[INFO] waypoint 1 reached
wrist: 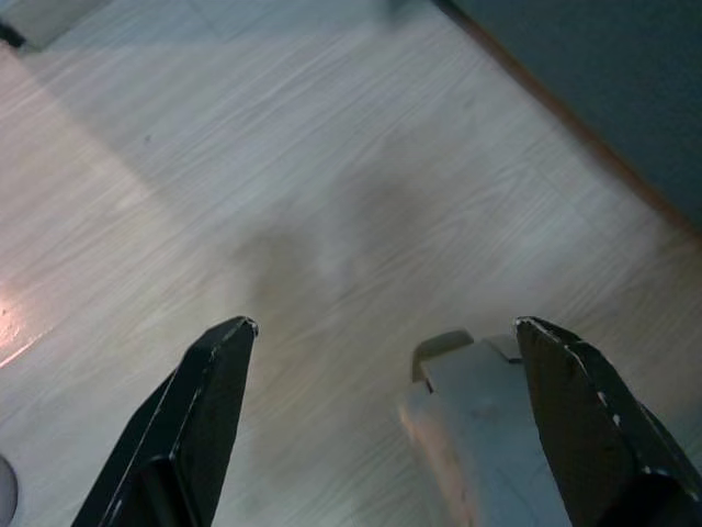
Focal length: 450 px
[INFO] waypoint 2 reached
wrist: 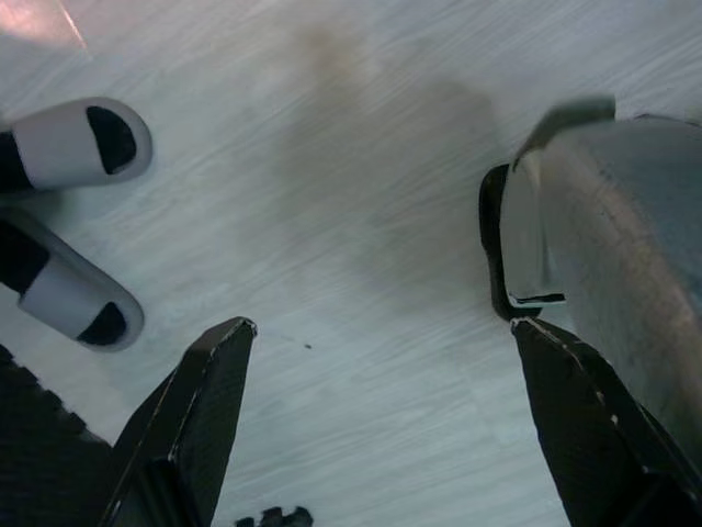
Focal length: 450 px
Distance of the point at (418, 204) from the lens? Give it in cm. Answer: about 51.9 centimeters
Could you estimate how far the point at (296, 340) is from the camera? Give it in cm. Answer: about 58.4 centimeters
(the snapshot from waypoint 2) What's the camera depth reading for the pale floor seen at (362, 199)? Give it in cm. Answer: about 52.2 centimeters
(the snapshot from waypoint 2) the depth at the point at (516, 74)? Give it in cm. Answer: about 47.0 centimeters
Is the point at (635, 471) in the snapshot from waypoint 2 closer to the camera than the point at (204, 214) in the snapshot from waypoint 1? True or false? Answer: true
